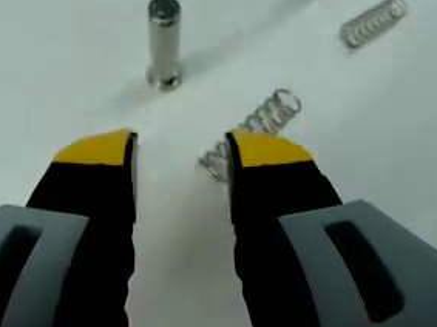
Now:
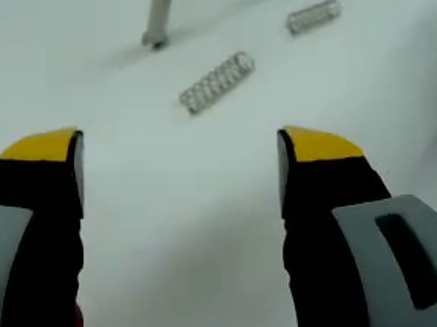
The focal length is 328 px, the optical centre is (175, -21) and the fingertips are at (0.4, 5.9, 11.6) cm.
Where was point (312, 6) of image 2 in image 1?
[372, 8]
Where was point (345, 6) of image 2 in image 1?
[409, 3]
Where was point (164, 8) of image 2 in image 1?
[169, 38]
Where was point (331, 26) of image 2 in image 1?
[394, 32]
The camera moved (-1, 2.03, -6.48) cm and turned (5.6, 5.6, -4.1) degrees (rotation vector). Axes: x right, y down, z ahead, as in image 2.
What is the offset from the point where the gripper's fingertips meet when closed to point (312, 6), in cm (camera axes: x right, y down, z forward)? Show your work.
Same point in image 1: (372, 8)
Lens distortion: large, but it has little effect on this depth
With the camera's turn undone = (372, 8) rotated by (-5.6, -5.6, 4.1) degrees = (330, 51)
Disparity in y = 51 − 6 = 45 px
Pixels from centre = 51 − (-21) = 72 px
Depth = (focal length × move down − pixels from centre × move ahead) ÷ disparity = (328 × 2.03 − 72 × (-6.48)) ÷ 45 = (665.84 − (-466.56)) ÷ 45 = 1132.4 ÷ 45 = 25.2 cm
Right of the camera ≈ 11.2 cm
Down from the camera ≈ 2.2 cm
Offset = (right, down, depth) − fingertips = (11.2, 2.2, 25.2) − (0.4, 5.9, 11.6) = (10.8, -3.7, 13.6) cm
Between the fingers? no
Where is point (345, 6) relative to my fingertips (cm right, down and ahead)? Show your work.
Same point in image 1: (409, 3)
Lens distortion: large, but it has little effect on this depth
With the camera's turn undone = (409, 3) rotated by (-5.6, -5.6, 4.1) degrees = (363, 48)
Disparity in y = 48 − 6 = 42 px
Pixels from centre = 48 − (-21) = 69 px
Depth = (focal length × move down − pixels from centre × move ahead) ÷ disparity = (328 × 2.03 − 69 × (-6.48)) ÷ 42 = (665.84 − (-447.12)) ÷ 42 = 1112.96 ÷ 42 = 26.5 cm
Right of the camera ≈ 15.2 cm
Down from the camera ≈ 2.4 cm
Offset = (right, down, depth) − fingertips = (15.2, 2.4, 26.5) − (0.4, 5.9, 11.6) = (14.8, -3.5, 14.9) cm
Between the fingers? no
